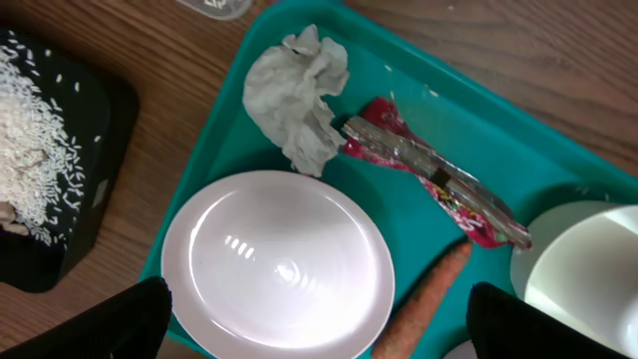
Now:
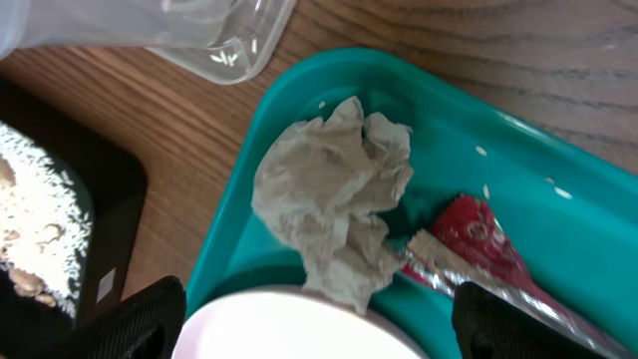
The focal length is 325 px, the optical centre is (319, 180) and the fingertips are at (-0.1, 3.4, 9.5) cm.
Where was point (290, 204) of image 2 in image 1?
[276, 88]
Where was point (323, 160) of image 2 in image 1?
[294, 62]
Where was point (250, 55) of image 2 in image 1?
[235, 2]
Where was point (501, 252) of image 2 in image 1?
[402, 127]
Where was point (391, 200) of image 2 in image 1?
[337, 90]
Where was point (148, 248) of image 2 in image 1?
[135, 166]
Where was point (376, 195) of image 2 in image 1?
[328, 85]
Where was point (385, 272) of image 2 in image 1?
[333, 140]
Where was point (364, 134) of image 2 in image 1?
[319, 49]
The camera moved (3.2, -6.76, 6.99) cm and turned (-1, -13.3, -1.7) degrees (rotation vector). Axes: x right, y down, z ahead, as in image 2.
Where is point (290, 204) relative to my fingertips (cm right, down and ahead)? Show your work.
In image 1: (276, 88)
Lens distortion: small
Without the rotation = (276, 88) rotated by (1, 13.3, 1.7) degrees = (355, 82)
Parallax in y = 82 - 204 = -122 px
Pixels from centre = 82 - 180 = -98 px
Depth = (focal length * move down - pixels from centre * move ahead) / parallax = (325 * (-6.76) - (-98) * 6.99) / (-122) = (-2197 - (-685.02)) / (-122) = -1511.98 / (-122) = 12.4 cm
Right of the camera = (x - centre x) * depth / focal length = (290 - 319) * 12.4 / 325 = -1.1 cm
Down from the camera = (y - centre y) * depth / focal length = (204 - 180) * 12.4 / 325 = 0.9 cm
From the fingertips = (right, down, depth) - fingertips = (-1.1, 0.9, 12.4) - (-0.1, 3.4, 9.5) = (-1.0, -2.5, 2.9) cm
Would closing now pinch that exact spot? no
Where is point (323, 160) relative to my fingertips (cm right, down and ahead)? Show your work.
In image 1: (294, 62)
Lens distortion: small
Without the rotation = (294, 62) rotated by (1, 13.3, 1.7) degrees = (374, 55)
Parallax in y = 55 - 160 = -105 px
Pixels from centre = 55 - 180 = -125 px
Depth = (focal length * move down - pixels from centre * move ahead) / parallax = (325 * (-6.76) - (-125) * 6.99) / (-105) = (-2197 - (-873.75)) / (-105) = -1323.25 / (-105) = 12.6 cm
Right of the camera = (x - centre x) * depth / focal length = (323 - 319) * 12.6 / 325 = 0.2 cm
Down from the camera = (y - centre y) * depth / focal length = (160 - 180) * 12.6 / 325 = -0.8 cm
From the fingertips = (right, down, depth) - fingertips = (0.2, -0.8, 12.6) - (-0.1, 3.4, 9.5) = (0.3, -4.2, 3.1) cm
Would closing now pinch that exact spot? no
